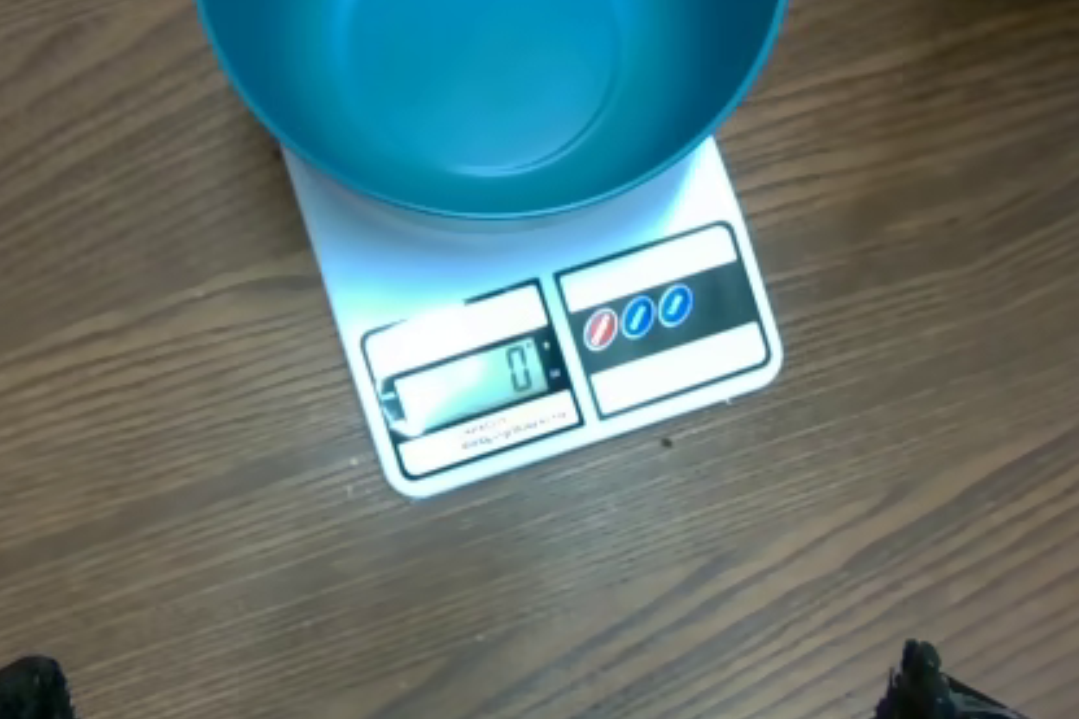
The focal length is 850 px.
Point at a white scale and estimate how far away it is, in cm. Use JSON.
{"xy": [548, 330], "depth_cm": 30.3}
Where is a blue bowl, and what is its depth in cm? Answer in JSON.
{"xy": [491, 73], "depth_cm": 29.5}
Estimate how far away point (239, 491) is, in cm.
31.4
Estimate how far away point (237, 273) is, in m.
0.323
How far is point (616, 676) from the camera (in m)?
0.310
